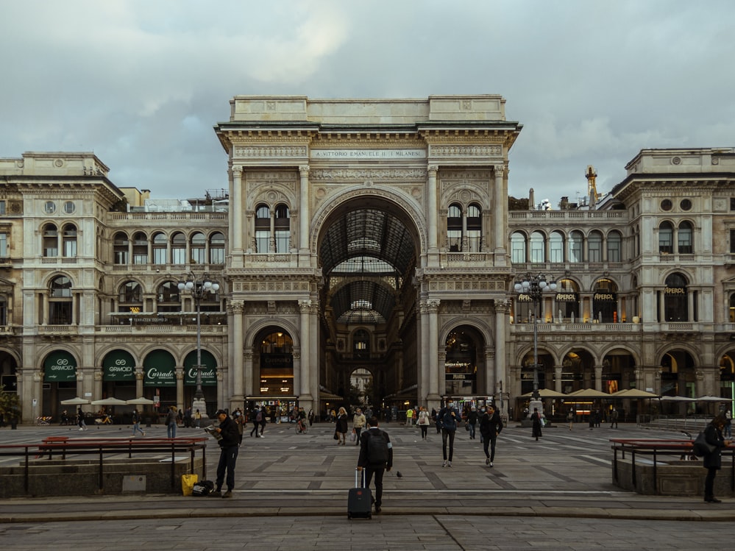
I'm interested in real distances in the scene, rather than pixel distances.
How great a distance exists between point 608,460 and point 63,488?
19.4m

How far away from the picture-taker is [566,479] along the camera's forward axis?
86.0 feet

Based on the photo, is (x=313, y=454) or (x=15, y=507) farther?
(x=313, y=454)

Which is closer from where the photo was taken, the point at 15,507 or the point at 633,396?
the point at 15,507

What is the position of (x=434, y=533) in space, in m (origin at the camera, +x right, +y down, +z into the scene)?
(1.23, 4.75, 16.84)

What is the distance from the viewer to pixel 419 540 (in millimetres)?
16140

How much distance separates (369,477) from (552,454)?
18923mm

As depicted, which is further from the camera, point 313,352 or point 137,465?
point 313,352

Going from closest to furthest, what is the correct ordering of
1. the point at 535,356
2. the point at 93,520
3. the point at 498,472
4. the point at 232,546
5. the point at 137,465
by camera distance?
the point at 232,546 → the point at 93,520 → the point at 137,465 → the point at 498,472 → the point at 535,356

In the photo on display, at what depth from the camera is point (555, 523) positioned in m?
18.3

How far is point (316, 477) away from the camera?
27032 millimetres

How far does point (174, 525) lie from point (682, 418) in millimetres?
58636

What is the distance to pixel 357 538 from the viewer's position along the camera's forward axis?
53.5ft

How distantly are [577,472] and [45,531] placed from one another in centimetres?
1661

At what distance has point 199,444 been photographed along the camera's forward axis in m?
23.8

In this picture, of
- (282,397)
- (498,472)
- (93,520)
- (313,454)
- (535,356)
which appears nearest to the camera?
(93,520)

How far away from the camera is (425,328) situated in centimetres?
7937

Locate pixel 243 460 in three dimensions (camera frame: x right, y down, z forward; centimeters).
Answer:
(-460, 686, 3388)

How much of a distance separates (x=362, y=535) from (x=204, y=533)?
9.88 ft

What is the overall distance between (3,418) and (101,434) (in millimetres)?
26720

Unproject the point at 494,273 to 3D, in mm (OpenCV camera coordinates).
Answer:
(10963, -190, 78870)

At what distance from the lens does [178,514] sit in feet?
63.6

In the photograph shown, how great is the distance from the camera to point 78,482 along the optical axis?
22.4 metres
